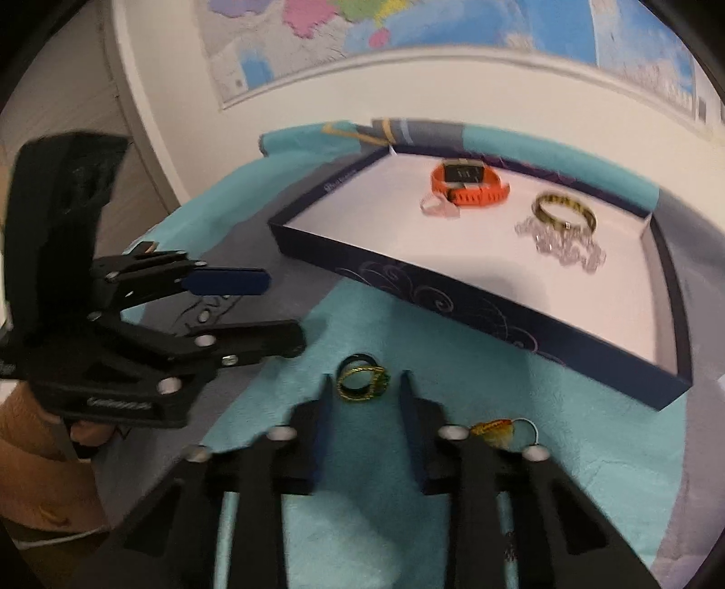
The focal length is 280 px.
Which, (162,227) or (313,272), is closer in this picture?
(313,272)

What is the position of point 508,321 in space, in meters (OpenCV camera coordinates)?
(0.069, 0.004, 0.121)

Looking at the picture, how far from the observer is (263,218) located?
0.27m

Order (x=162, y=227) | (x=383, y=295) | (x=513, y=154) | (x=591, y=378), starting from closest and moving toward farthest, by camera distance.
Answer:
1. (x=591, y=378)
2. (x=383, y=295)
3. (x=513, y=154)
4. (x=162, y=227)

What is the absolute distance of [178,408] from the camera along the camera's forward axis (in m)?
0.08

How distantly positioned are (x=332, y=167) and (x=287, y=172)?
8.1 centimetres

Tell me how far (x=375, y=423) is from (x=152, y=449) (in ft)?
0.47

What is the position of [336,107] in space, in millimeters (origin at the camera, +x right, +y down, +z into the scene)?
(-46, -340, 364)

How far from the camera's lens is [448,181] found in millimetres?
244

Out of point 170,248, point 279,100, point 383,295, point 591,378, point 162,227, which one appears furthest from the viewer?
point 279,100

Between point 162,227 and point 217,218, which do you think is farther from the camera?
point 162,227

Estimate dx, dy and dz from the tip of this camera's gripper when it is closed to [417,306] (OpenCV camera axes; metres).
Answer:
(0.030, -0.040, 0.031)

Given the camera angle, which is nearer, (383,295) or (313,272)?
(383,295)

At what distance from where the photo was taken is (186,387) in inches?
3.18

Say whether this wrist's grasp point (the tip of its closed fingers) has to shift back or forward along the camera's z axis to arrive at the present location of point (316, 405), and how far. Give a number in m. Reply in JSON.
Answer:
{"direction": "back", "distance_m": 0.038}

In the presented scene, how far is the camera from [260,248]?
234mm

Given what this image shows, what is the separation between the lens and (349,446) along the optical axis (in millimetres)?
115

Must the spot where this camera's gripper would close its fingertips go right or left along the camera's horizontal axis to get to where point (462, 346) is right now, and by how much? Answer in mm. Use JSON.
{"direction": "right", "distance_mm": 50}

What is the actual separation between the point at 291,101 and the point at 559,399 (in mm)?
581

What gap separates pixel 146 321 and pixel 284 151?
1.397 ft

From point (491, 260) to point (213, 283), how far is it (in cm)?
18.3

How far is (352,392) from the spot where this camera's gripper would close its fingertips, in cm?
0.8

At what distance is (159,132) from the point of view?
823 millimetres

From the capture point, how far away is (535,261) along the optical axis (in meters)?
0.16

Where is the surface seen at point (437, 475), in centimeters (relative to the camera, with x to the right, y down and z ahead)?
(2.0, 4.3, 6.3)

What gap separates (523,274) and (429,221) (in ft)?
0.29

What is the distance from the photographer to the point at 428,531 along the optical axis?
8.4 centimetres
